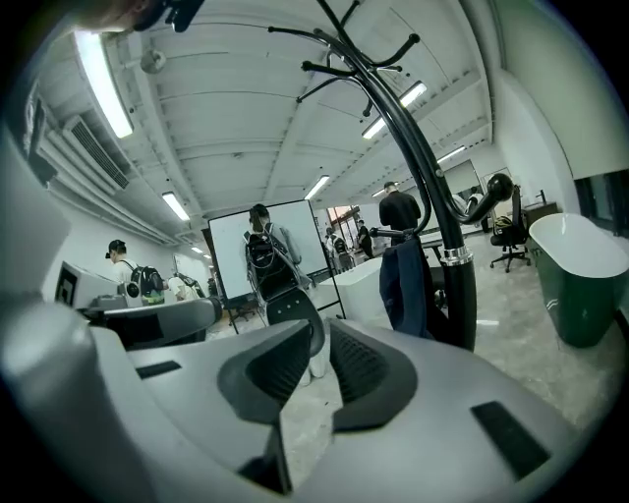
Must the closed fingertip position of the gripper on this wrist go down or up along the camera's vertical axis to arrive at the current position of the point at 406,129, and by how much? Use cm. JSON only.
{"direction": "up", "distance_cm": 25.6}

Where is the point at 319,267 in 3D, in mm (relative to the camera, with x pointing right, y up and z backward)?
(41, -218, -1677)

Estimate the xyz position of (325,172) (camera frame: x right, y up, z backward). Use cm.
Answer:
(23.5, 189.0, -343.6)

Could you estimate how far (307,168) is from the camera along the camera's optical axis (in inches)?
120.86

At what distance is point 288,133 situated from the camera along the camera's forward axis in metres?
1.856

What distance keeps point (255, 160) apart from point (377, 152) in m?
2.495

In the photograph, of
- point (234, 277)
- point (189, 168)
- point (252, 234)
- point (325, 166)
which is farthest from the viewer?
point (325, 166)

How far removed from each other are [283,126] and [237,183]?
5.196ft

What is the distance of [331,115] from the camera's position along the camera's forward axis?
1.749 metres

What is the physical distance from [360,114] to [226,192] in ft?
9.859

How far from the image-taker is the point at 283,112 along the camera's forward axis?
152.7 cm

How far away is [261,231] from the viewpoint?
3.458 ft

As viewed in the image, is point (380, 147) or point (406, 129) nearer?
point (406, 129)

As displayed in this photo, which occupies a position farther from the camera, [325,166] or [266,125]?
[325,166]

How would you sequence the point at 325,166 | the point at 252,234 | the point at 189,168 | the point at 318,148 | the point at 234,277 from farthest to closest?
the point at 325,166 > the point at 318,148 > the point at 189,168 > the point at 234,277 > the point at 252,234

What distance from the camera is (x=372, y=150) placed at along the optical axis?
2.772 metres

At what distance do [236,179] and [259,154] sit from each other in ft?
2.590

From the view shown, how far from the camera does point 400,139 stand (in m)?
0.206

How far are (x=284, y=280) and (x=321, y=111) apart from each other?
2.268m

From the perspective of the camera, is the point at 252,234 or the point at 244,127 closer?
the point at 252,234

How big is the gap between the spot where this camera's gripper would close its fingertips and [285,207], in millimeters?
1704

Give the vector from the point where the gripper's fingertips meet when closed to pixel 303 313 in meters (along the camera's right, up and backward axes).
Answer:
(-0.074, -0.349, -0.760)

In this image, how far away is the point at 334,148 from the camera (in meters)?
2.595

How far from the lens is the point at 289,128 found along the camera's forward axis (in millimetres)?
1793

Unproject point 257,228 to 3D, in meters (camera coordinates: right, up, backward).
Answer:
(-0.441, 0.153, -1.073)

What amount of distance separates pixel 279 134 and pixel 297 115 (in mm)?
461

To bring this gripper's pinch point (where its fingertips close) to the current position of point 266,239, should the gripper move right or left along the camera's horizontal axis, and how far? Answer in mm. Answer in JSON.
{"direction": "left", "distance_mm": 335}
